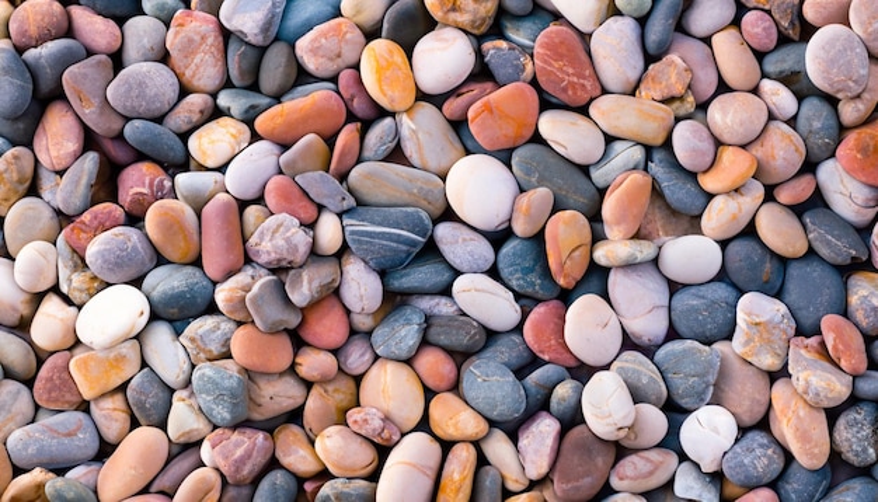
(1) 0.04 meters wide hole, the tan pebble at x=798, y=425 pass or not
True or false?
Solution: True.
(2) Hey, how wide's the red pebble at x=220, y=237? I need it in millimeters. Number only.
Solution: 19
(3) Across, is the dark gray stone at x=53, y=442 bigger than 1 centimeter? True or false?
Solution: True.
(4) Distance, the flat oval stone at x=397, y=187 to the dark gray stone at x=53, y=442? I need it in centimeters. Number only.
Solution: 19.3
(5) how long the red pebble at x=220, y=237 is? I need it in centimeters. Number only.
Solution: 4.0
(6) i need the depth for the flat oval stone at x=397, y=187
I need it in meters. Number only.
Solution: 0.587
